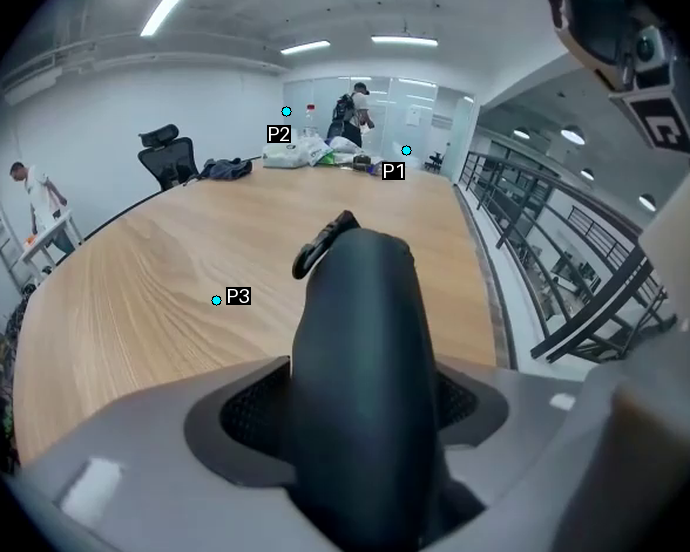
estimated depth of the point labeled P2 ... 4.02 m
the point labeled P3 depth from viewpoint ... 0.15 m
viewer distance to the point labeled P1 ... 3.83 m
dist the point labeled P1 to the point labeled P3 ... 5.22 m
